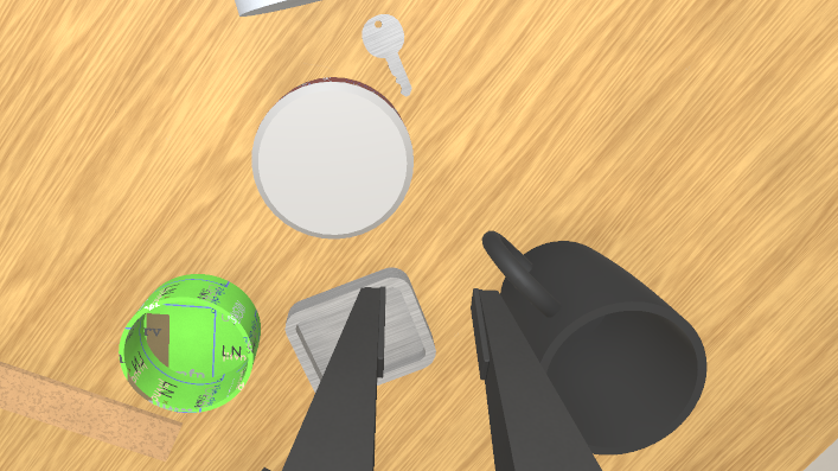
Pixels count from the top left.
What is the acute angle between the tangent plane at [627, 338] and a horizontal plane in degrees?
about 86 deg
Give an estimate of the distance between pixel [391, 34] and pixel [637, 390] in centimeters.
about 23.7cm
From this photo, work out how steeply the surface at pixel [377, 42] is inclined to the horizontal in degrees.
about 0 deg
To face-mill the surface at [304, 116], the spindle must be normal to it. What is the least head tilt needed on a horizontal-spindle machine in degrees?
about 90 deg
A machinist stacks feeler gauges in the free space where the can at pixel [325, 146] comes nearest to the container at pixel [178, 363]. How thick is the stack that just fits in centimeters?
about 6.1cm
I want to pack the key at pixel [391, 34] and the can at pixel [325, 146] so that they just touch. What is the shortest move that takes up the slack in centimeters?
about 0.8cm
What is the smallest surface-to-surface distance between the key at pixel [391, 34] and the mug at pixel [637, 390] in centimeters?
about 8.8cm
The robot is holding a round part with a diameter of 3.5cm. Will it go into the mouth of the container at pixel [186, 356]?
yes
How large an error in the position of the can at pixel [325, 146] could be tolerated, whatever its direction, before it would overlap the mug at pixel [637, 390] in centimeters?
about 4.7cm
